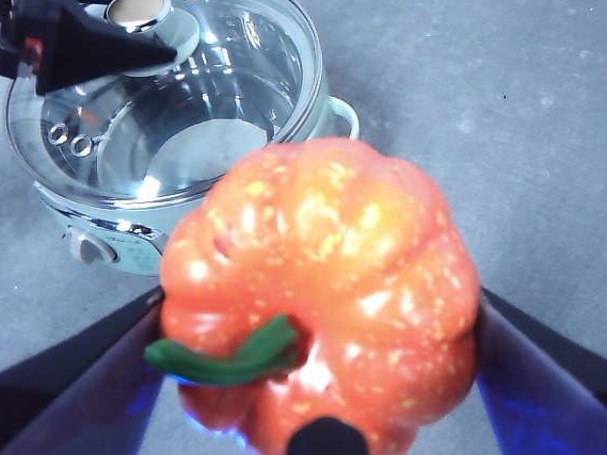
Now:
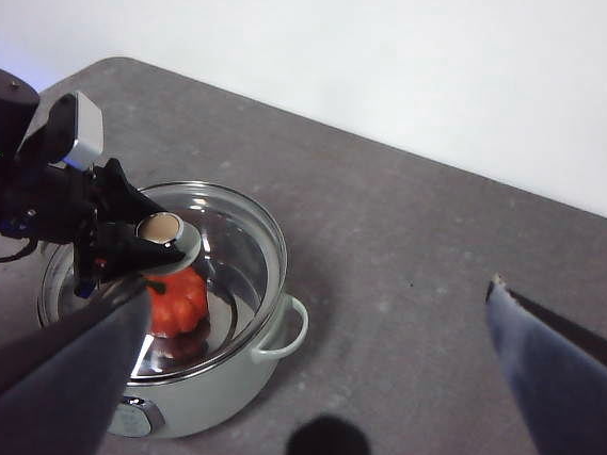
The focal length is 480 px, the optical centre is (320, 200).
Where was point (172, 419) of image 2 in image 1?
hidden
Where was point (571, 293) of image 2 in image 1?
out of view
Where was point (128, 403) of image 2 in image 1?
[132, 232]
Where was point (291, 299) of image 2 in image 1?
[334, 102]
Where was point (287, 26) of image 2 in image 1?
out of view
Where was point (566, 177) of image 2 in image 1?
out of view
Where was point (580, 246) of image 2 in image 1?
out of view
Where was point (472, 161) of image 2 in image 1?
out of view
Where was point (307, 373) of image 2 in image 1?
hidden
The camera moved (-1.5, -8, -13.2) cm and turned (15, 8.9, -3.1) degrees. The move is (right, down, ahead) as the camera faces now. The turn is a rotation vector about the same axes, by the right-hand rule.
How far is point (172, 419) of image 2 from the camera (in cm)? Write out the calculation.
Same point in image 1: hidden, so can't triangulate
Depth ≈ 44.9 cm
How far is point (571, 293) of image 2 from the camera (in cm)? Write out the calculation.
Same point in image 1: out of view, so can't triangulate
Depth ≈ 67.3 cm
